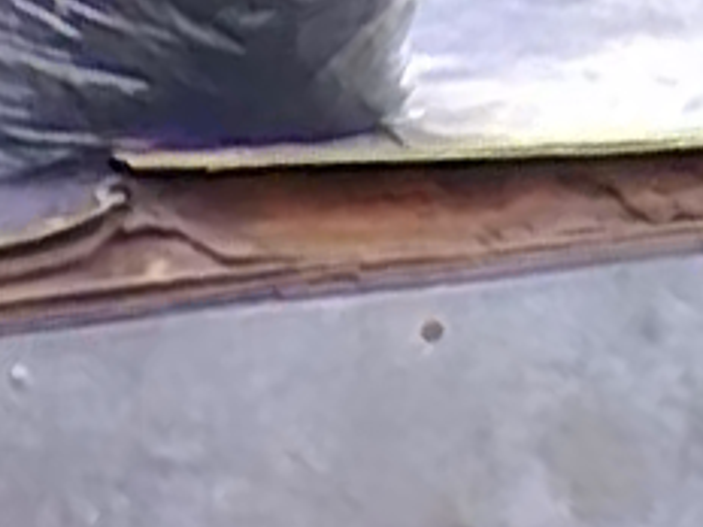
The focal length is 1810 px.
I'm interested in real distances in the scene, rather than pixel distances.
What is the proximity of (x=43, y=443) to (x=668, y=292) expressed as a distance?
308 mm

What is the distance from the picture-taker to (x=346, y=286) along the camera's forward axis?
0.84m

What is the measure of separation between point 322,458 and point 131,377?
0.10 metres

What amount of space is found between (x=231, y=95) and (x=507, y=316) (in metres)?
0.19

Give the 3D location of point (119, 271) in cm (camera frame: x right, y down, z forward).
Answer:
(-10.7, 0.3, 84.5)

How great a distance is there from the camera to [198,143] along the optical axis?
3.084ft

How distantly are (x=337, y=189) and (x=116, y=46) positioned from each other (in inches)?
5.21

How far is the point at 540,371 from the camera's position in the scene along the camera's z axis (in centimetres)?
88.5

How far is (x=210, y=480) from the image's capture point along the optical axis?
0.87m

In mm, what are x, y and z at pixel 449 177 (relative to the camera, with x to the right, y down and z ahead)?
(52, -46, 955)

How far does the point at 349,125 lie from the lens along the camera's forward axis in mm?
1026

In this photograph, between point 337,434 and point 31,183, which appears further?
point 31,183

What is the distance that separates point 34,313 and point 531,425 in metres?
0.25

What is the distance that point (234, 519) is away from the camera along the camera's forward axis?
876mm

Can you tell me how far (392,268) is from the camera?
0.86 meters

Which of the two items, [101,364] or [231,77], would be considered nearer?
[101,364]

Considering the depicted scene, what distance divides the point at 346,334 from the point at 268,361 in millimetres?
39

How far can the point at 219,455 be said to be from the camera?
2.834ft

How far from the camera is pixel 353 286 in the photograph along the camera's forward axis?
84.7 cm

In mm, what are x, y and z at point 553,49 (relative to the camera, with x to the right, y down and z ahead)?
(151, -160, 1346)
